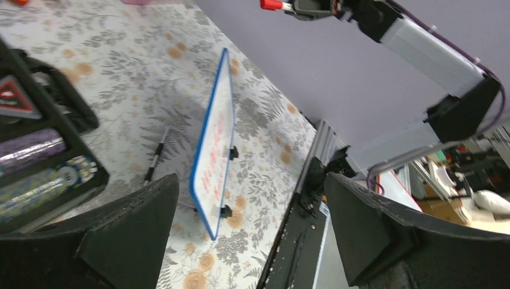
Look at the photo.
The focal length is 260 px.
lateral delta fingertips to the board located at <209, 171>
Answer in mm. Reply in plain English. The off-center distance of the board located at <209, 171> from the gripper centerline is 67mm left.
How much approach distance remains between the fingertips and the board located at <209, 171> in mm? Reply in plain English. Projected onto the approach axis, the distance from the fingertips to the board located at <209, 171> comes to 137mm.
